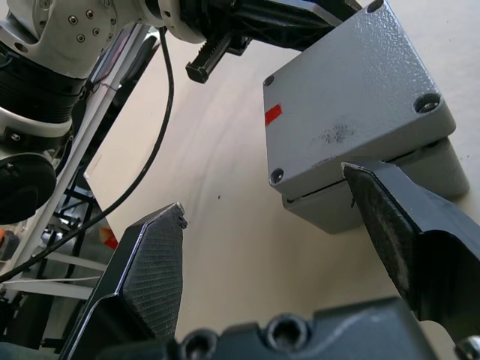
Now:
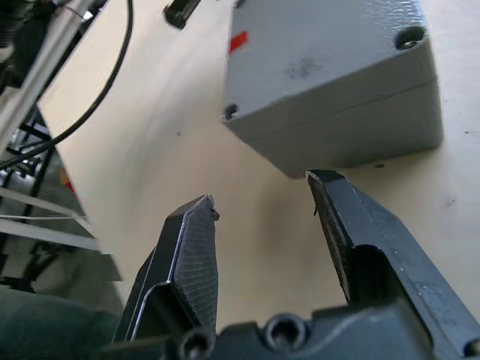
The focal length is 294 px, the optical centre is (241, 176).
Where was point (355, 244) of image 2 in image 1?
on the gripper
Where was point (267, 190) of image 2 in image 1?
[307, 244]
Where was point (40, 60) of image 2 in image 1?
[81, 131]
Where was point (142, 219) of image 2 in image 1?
[191, 278]
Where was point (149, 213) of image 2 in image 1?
[197, 272]
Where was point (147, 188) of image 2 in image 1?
[193, 248]
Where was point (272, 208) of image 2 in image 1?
[315, 261]
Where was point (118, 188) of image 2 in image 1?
hidden
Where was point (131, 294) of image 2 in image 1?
on the gripper
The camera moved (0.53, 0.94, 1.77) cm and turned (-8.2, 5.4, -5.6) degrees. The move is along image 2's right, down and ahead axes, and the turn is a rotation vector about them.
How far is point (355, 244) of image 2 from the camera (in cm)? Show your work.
Same point in image 1: it moves with the camera, so can't triangulate
Estimated depth ≈ 6.2 cm
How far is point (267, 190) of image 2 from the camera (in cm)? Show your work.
Same point in image 1: (307, 244)
Lens distortion: small
With the camera's turn undone = (307, 244) rotated by (8.2, -5.4, 5.6) degrees = (273, 205)
Shift in y = 205 - 190 = 15 px
Pixels from centre = 205 - 176 = 29 px
Depth = (focal length · move down - pixels from centre · move ahead) / shift = (294 · 0.94 - 29 · 1.77) / 15 = (276.36 - 51.33) / 15 = 225.03 / 15 = 15.0 cm
